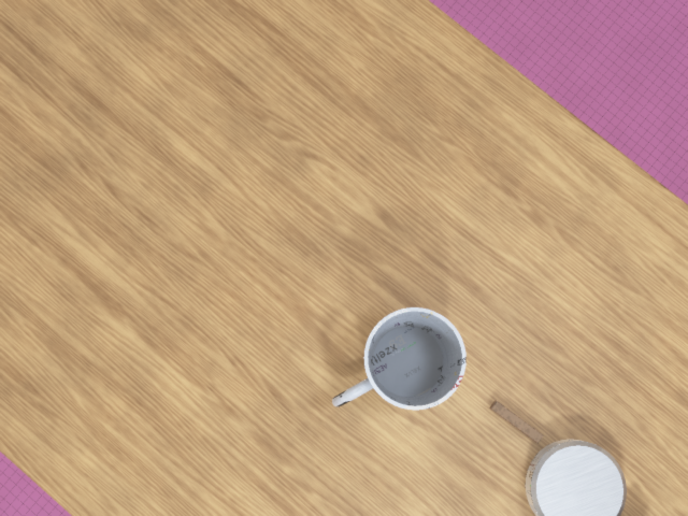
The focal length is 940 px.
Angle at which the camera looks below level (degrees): 82
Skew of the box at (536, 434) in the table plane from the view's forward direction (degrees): 50
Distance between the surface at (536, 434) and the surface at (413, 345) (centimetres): 13.8
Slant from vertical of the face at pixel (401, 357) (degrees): 90
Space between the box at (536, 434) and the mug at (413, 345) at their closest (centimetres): 5.0
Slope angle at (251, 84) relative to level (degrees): 0
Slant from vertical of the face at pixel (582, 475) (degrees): 90
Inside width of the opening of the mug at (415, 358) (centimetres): 7.8
